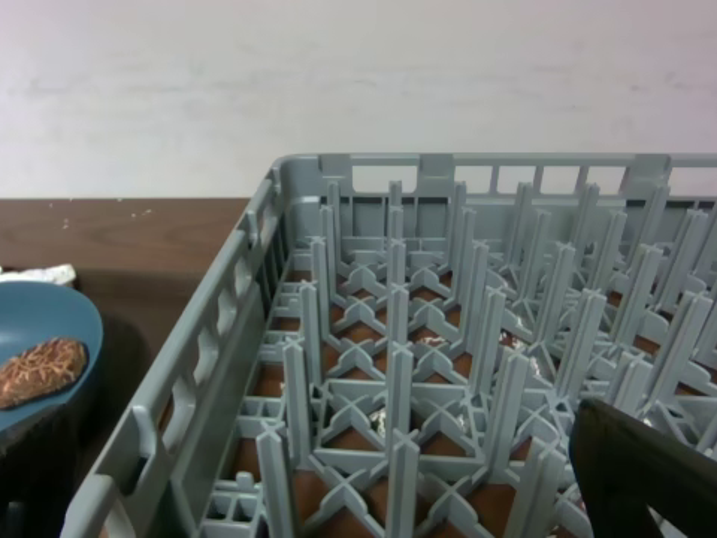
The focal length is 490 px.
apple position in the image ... Apple not found
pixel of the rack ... (x=450, y=372)
